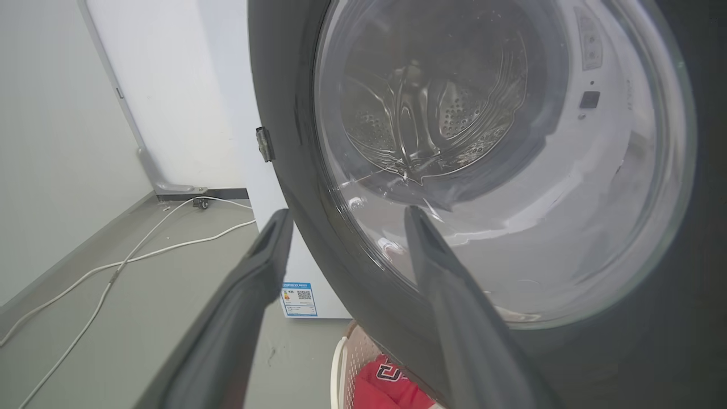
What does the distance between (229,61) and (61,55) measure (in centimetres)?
85.4

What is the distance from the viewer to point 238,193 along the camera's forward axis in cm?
116.2

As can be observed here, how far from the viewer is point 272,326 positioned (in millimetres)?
650

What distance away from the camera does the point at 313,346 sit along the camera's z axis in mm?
599

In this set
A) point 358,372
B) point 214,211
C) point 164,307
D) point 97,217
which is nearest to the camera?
point 358,372

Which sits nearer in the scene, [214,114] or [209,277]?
[209,277]

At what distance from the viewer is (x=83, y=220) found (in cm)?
84.5

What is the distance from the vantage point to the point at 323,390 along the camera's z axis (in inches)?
20.50

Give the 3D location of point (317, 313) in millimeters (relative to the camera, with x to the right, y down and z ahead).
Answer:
(-96, 257, 611)

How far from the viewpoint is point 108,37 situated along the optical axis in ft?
2.867

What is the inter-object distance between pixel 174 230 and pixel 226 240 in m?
0.239

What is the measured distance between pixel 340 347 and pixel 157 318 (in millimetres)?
565

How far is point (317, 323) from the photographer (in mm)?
646

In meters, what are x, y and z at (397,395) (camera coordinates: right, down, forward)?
(0.059, 0.322, 0.443)

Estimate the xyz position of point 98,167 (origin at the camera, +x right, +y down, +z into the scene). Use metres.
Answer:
(-0.868, -0.096, 0.895)

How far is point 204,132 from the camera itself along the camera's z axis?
1032mm

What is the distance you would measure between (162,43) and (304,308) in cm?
94.4

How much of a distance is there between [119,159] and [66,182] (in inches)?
7.87

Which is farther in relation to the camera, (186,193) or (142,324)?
(186,193)

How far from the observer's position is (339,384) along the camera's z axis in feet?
1.259

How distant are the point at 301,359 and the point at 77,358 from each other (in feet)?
1.753

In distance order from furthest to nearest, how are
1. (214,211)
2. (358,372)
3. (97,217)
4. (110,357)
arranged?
(214,211), (97,217), (110,357), (358,372)
